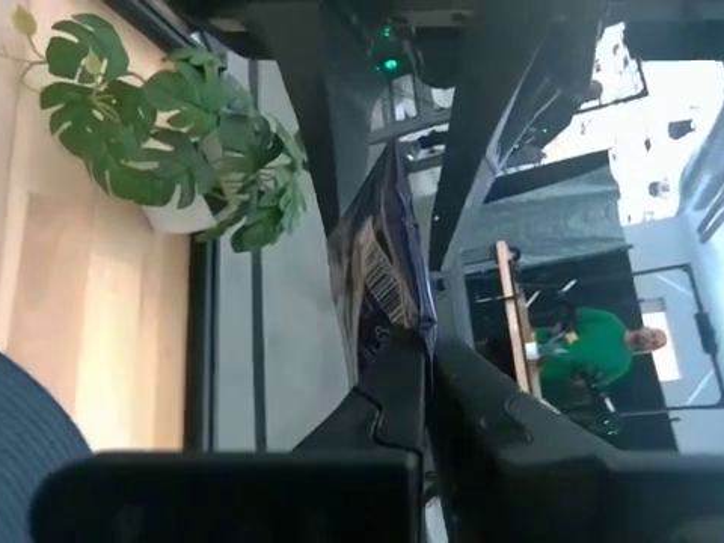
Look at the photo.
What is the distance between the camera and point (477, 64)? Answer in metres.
approximately 0.14 m
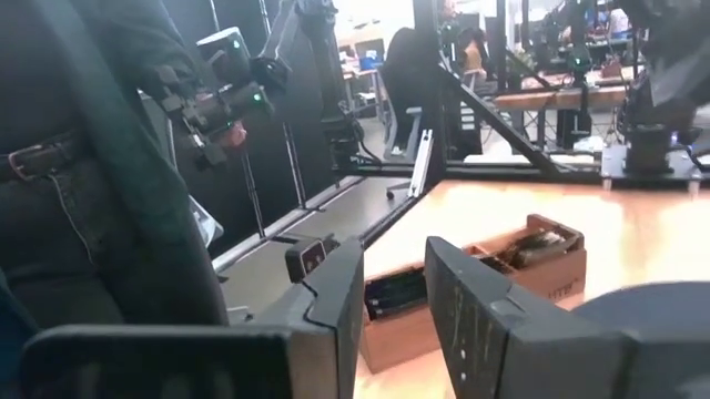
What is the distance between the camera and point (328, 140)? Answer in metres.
approximately 0.91 m
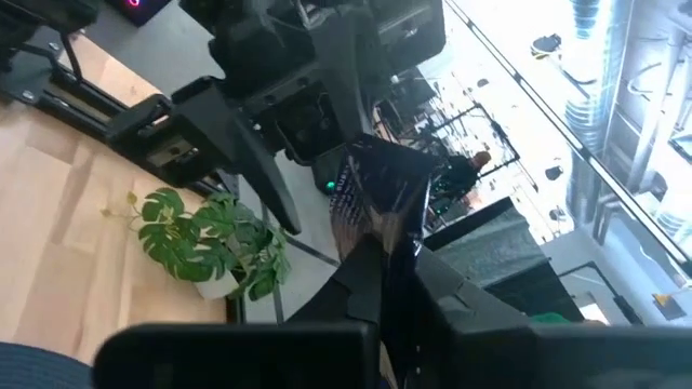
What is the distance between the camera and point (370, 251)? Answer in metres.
approximately 0.09 m
